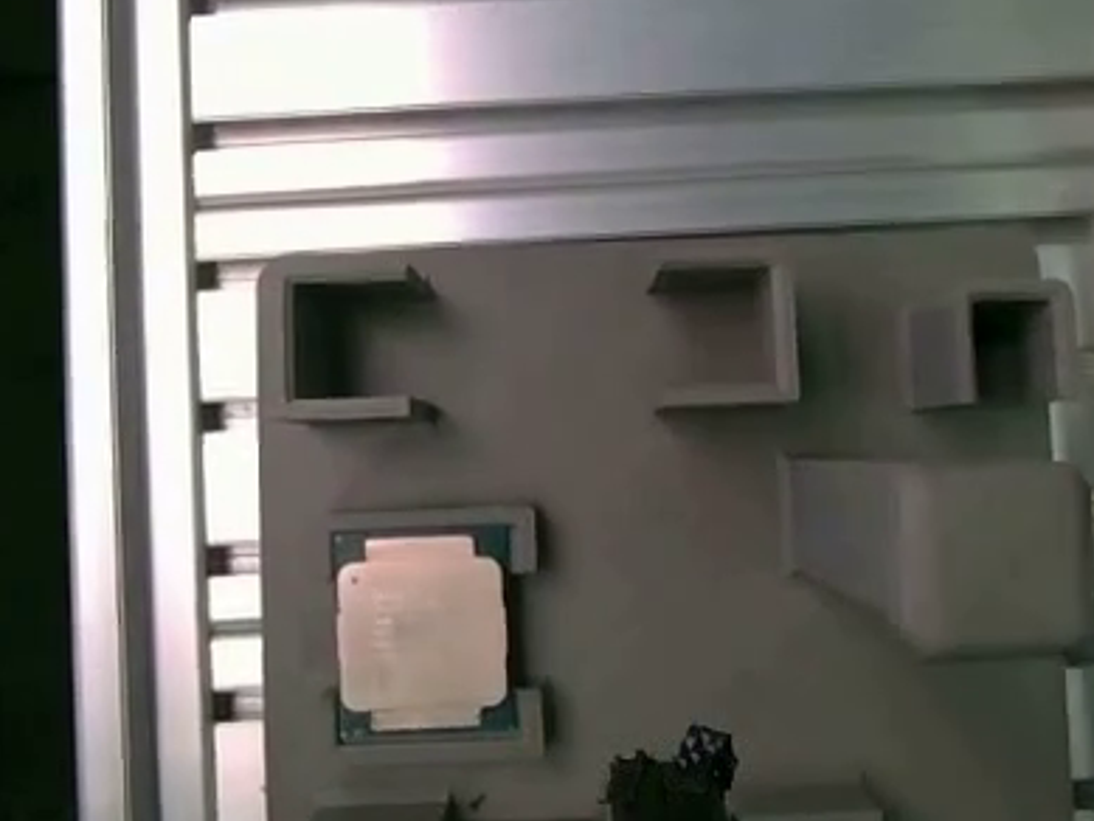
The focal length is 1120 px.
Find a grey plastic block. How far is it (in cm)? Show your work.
Pixel: (968, 552)
Edges: (936, 656), (938, 465)
Span in pixels = sqrt((938 - 936)^2 + (656 - 465)^2) = 191 px
Physical span: about 2.9 cm
Depth = focal length * physical span / span in pixels = 1120 * 2.9 / 191 = 17.0 cm
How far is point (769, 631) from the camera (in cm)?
30.5
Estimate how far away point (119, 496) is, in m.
0.309
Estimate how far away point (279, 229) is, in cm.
31.6
